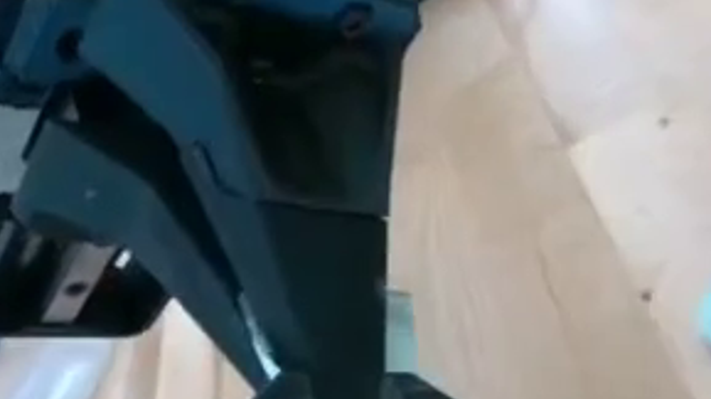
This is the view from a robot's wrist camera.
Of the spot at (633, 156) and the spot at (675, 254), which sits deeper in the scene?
The spot at (633, 156).
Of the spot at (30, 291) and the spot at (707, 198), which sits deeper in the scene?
The spot at (707, 198).
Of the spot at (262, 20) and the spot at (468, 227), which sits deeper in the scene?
The spot at (468, 227).
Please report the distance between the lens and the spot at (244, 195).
Approximately 12.6 centimeters.
